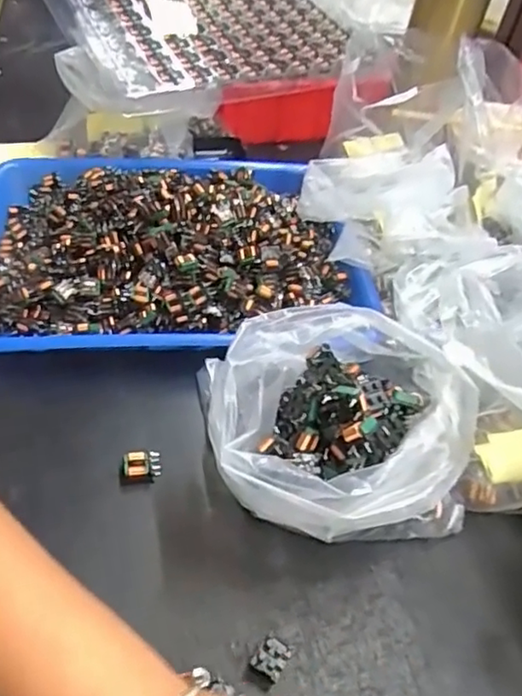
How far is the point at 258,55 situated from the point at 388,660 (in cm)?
54.9

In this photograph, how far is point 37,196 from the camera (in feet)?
1.801

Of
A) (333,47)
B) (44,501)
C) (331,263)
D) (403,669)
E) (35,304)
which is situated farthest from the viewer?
(333,47)

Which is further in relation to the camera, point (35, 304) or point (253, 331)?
point (35, 304)

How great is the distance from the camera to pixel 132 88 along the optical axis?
1.787 feet

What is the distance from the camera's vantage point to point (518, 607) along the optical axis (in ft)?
1.241

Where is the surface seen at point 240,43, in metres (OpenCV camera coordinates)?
(-0.024, -0.320, 0.624)

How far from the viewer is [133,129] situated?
23.35 inches

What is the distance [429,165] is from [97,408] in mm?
319

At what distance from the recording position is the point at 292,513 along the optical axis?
1.099ft

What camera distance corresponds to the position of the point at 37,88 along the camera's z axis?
74.7cm

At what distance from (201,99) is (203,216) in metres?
0.162

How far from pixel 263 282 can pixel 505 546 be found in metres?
0.242

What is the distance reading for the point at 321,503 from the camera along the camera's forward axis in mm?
325

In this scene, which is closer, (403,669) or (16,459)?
(403,669)

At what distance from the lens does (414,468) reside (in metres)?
0.334

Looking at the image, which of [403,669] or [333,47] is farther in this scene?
[333,47]

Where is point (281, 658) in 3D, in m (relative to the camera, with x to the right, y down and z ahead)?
(0.009, 0.162, 0.326)

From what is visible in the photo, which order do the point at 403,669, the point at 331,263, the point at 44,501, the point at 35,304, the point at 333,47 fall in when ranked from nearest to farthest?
the point at 403,669
the point at 44,501
the point at 35,304
the point at 331,263
the point at 333,47

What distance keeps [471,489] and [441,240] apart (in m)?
0.184

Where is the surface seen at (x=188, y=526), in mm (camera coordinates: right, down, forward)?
(-47, 112, 384)

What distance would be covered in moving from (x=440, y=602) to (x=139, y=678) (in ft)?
0.670

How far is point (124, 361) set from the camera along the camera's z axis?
0.452m
